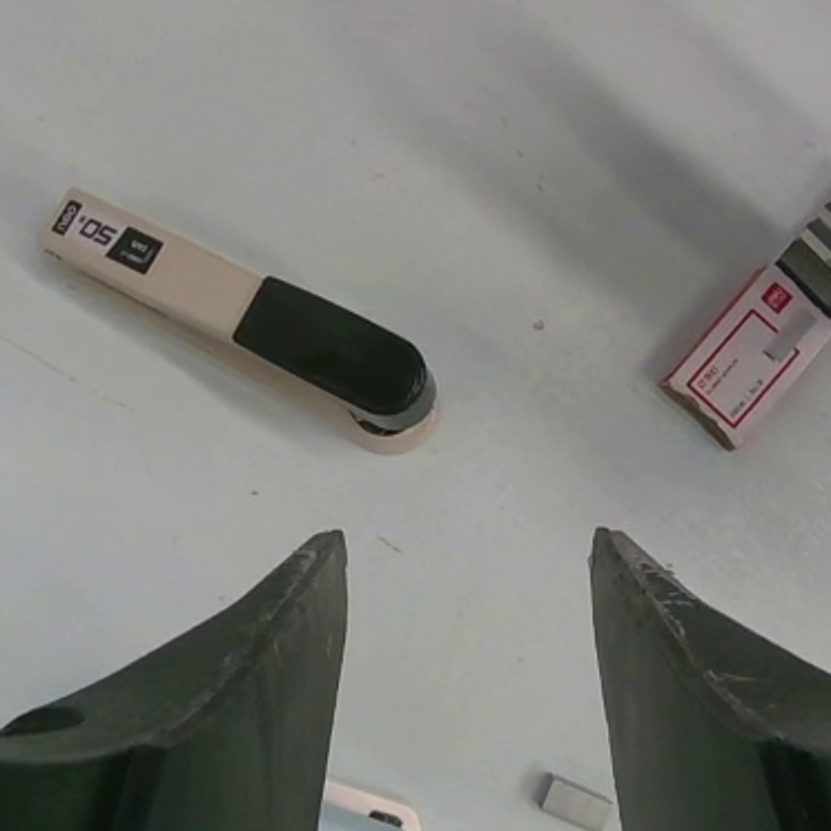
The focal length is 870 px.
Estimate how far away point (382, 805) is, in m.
0.33
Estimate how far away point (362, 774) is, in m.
0.33
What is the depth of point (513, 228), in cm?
35.0
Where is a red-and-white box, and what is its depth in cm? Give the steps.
Location: (767, 337)
Endpoints: (700, 416), (804, 294)
Size in the image = sqrt((804 - 700)**2 + (416 - 294)**2) = 160 px
Real size ~ 6.6 cm
Distance from the camera = focal length * real size / size in the image = 870 * 6.6 / 160 = 35.9 cm
